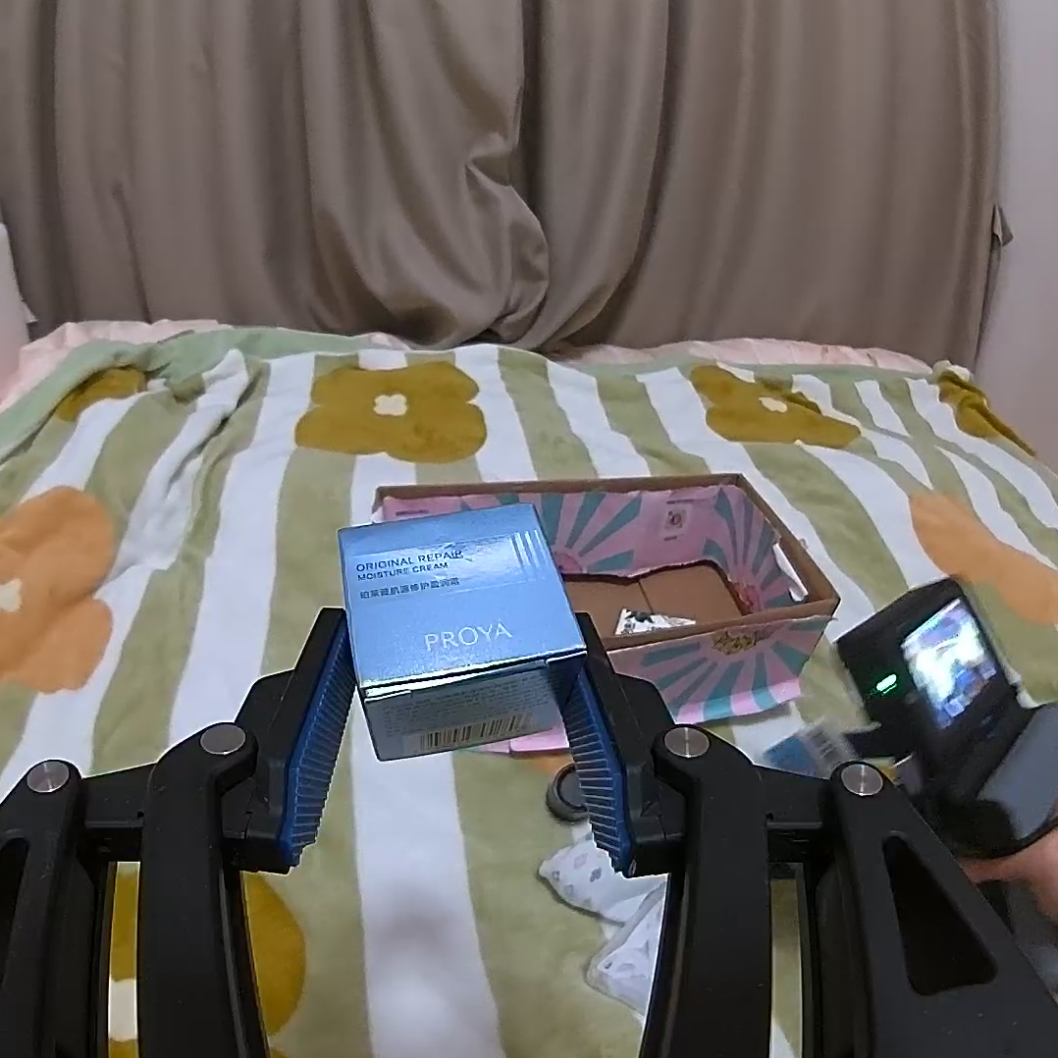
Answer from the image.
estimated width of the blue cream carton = 0.042 meters.
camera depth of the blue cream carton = 0.108 meters.
